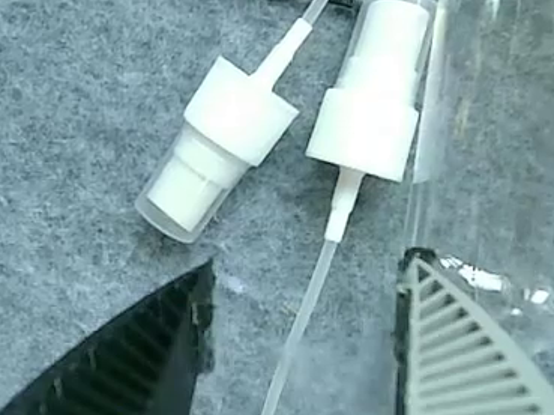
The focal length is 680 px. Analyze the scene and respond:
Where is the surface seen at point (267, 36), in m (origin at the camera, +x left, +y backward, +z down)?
(0.002, -0.169, -0.043)

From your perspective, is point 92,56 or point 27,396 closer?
point 27,396

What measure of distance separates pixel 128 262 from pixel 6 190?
0.037 m

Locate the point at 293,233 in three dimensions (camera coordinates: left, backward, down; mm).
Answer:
(-4, -172, 7)

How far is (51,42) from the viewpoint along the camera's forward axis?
171 mm

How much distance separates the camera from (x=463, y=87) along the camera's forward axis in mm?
167

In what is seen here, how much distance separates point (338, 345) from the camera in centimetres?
17.3

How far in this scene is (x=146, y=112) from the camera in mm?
171

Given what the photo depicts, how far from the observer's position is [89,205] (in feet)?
0.570

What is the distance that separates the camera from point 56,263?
175 millimetres

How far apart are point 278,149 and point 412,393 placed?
0.278 ft

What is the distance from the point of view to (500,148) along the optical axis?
0.551ft

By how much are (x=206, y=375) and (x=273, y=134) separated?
6.5cm

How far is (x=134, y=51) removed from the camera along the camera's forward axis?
17.0cm

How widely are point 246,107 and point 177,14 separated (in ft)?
0.118

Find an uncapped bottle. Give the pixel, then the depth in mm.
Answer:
[535, 80], 167 mm

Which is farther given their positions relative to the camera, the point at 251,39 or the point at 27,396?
the point at 251,39

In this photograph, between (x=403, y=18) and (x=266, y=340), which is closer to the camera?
(x=403, y=18)
